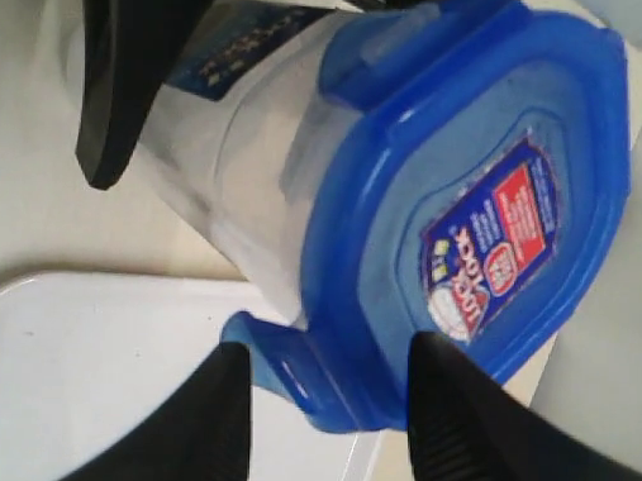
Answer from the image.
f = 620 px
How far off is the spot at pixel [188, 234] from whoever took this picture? 28 cm
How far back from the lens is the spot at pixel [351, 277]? 11 cm
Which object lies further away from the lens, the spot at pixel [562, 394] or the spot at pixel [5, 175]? the spot at pixel [562, 394]
